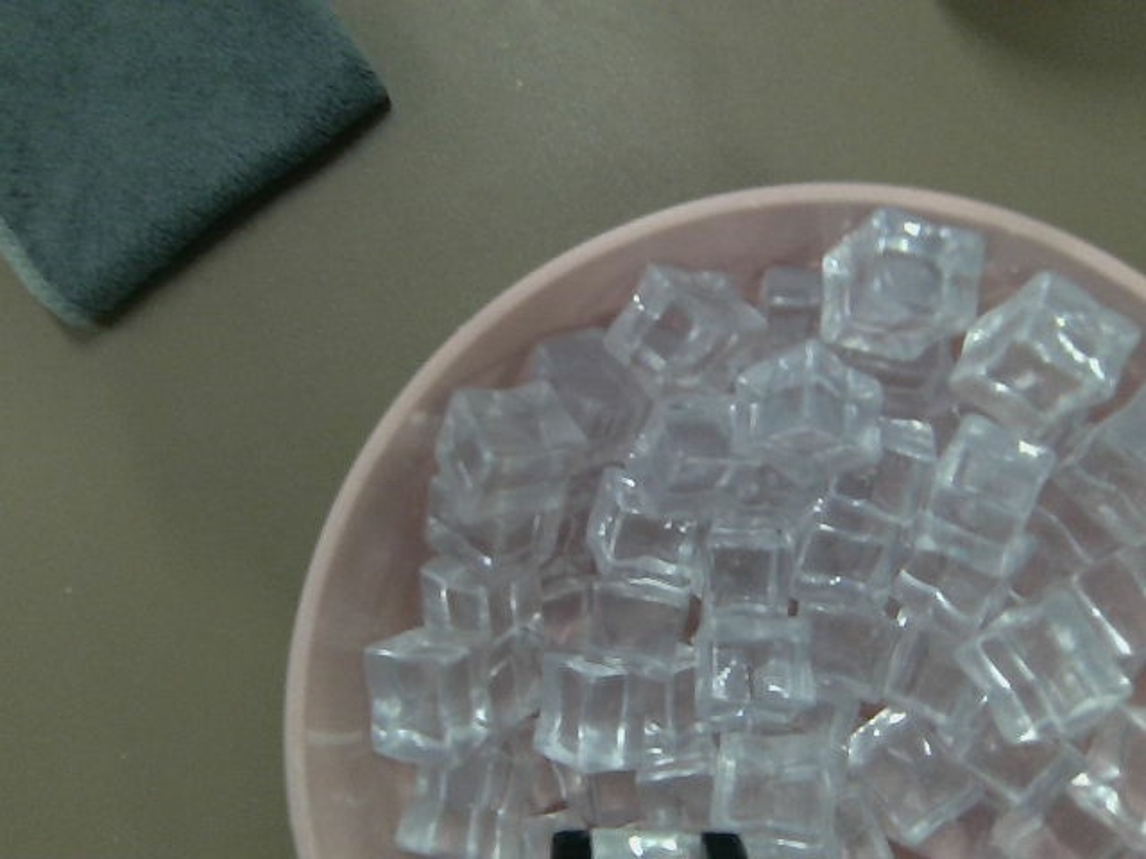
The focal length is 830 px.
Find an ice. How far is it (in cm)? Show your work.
Location: (901, 276)
Edge pixels: (823, 266), (976, 303)
Size in pixels = sqrt((976 - 823)^2 + (303 - 266)^2) = 157 px
Real size: about 3.0 cm
Distance from the camera = focal length * real size / size in pixels = 830 * 3.0 / 157 = 15.9 cm
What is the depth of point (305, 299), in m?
0.258
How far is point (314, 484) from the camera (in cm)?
25.5
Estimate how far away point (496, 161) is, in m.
0.258
